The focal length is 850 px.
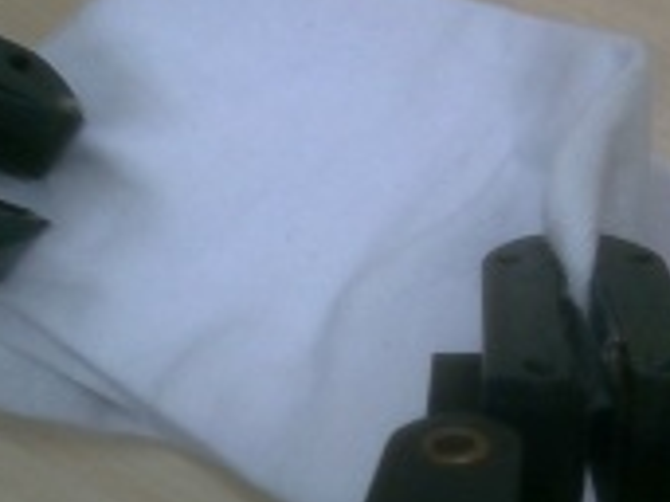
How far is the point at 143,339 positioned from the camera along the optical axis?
0.452 feet

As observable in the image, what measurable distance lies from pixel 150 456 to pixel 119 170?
0.173 ft

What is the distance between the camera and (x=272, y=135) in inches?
6.24

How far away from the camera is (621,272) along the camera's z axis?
0.282 feet

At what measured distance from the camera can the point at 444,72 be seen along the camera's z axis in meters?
0.157

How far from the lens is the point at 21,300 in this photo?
15.0cm

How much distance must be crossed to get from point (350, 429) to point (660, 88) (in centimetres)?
8.5

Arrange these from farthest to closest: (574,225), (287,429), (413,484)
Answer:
(287,429)
(574,225)
(413,484)

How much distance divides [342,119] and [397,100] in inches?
0.42

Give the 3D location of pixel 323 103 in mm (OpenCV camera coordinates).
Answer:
(-2, -27, 161)

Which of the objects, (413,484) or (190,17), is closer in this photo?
(413,484)

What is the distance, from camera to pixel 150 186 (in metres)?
0.153

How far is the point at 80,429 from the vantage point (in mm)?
170

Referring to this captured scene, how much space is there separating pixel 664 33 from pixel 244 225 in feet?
0.283

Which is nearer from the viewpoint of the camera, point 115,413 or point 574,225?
point 574,225

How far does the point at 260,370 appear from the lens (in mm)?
139

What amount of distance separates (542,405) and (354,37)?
0.354ft

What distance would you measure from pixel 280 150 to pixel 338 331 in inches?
1.40

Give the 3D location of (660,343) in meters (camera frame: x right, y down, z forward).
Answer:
(0.029, 0.008, 0.073)

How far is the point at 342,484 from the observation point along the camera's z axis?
13.3cm

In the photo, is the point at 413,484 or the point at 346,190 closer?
the point at 413,484

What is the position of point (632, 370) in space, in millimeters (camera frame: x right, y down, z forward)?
(25, 10, 70)

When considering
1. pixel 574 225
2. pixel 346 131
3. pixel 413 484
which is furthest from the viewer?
pixel 346 131
